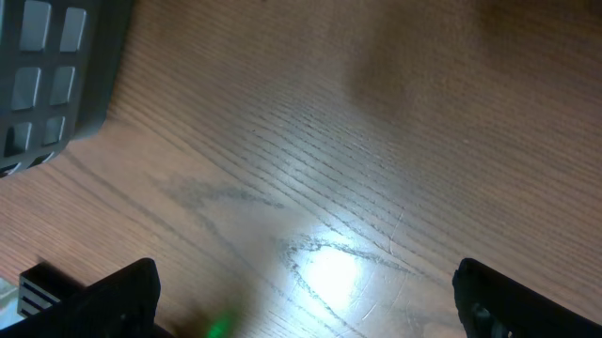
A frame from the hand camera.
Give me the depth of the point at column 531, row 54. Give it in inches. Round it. 7 in
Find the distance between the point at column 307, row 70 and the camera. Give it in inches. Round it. 8 in
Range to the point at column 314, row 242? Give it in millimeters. 232 mm
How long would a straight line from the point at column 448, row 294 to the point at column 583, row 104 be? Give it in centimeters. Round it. 14 cm
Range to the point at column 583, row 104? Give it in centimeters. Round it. 17 cm
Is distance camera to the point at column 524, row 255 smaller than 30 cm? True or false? true
